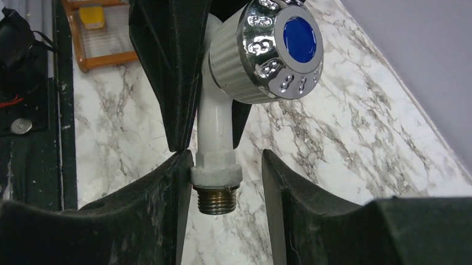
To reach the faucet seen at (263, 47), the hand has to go right.
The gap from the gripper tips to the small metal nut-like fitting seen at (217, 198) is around three centimetres.
